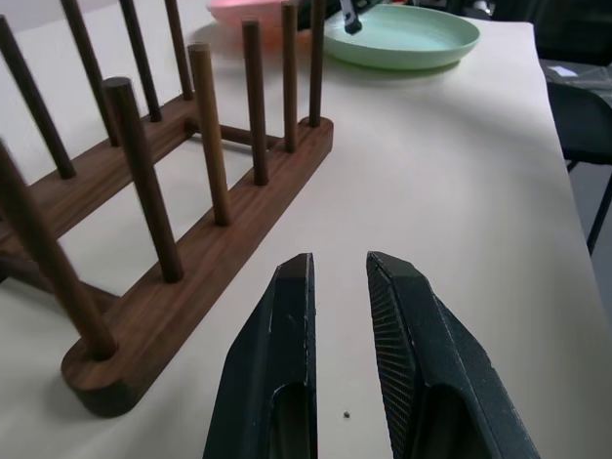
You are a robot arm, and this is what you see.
**Question:** Can you tell how far the green plate at <402, 34> is from the camera (cm)? Number only.
**Answer:** 48.9

**Question:** Can you tell how far point <13, 198> is from the camera (cm)? Number only.
**Answer:** 8.5

**Question:** Can you tell how far point <79, 170> is from the camera (cm)? Number only.
**Answer:** 21.6

**Question:** Can you tell how far point <469, 354> is from the camera (cm)? Number only.
**Answer:** 6.6

**Question:** Can you tell how far point <97, 256> is from the camera (cm)? Number only.
**Answer:** 19.0

**Question:** Can you tell how far point <398, 90> is from the camera (cm)? Number only.
**Answer:** 35.9

**Question:** i need the depth for point <421, 197>
Answer in cm. Number only.
**Answer:** 23.4

